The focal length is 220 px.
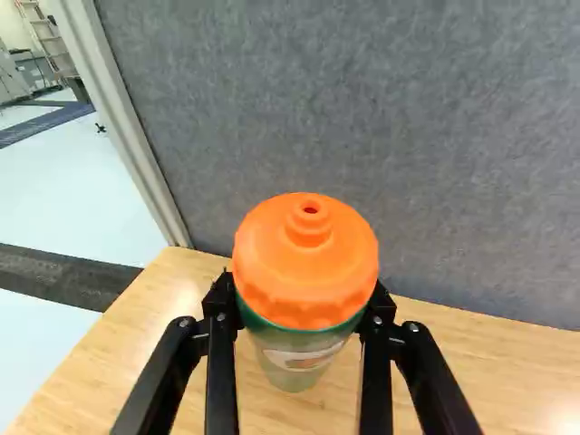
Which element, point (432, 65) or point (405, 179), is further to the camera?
point (405, 179)

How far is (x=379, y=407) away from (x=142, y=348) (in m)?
0.334

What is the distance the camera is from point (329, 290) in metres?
0.084

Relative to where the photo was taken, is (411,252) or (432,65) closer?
(432,65)

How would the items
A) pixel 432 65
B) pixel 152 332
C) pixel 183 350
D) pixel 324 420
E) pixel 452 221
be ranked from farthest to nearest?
pixel 152 332
pixel 452 221
pixel 324 420
pixel 432 65
pixel 183 350

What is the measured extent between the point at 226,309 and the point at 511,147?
0.972 ft

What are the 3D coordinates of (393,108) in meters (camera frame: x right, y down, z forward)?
(0.095, -0.117, 0.213)

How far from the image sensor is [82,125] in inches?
113.99

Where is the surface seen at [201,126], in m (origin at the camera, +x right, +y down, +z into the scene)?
(-0.121, -0.126, 0.271)

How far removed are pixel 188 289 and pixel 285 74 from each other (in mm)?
339

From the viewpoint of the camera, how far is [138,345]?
293 mm

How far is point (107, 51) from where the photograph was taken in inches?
8.93

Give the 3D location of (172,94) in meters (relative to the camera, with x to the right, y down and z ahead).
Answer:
(-0.147, -0.155, 0.252)

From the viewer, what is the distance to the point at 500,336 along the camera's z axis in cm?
31.2

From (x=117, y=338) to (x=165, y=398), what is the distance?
11.68 inches

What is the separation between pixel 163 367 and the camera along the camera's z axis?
0.095 meters

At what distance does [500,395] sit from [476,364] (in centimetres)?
3.8

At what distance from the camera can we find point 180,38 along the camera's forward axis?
21.4cm

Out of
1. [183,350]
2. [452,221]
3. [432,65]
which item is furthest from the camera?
[452,221]

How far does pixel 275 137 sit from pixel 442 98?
174 mm

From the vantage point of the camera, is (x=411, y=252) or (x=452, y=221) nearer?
(x=452, y=221)

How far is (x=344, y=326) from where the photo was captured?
0.097m

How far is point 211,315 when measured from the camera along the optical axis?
12.0 cm
